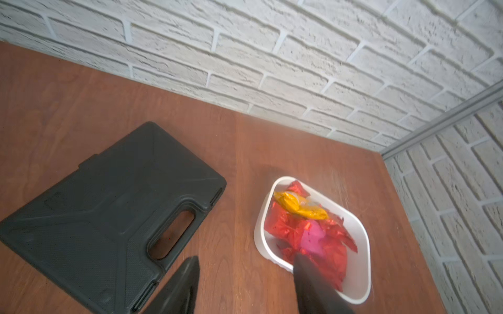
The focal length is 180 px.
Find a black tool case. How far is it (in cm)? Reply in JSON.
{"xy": [84, 232], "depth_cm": 22.5}
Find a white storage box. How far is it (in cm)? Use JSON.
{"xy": [357, 281], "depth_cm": 35.3}
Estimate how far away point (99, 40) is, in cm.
38.8
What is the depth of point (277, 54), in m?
0.413
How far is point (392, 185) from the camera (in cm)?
63.3
